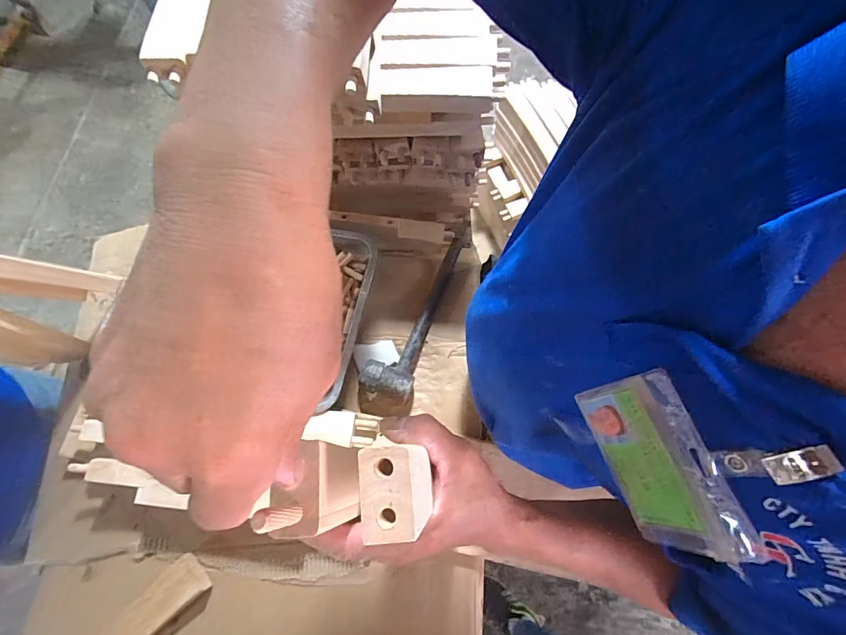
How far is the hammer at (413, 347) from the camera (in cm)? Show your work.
Edge pixels: (470, 227), (358, 383)
Real size across the line of sight ≈ 31.2 cm
Size in pixels = √((470 − 358)² + (383 − 227)²) = 192 px
Focal length ≈ 410 px
Distance from the camera = focal length × real size / size in pixels = 410 × 31.2 / 192 = 66.6 cm
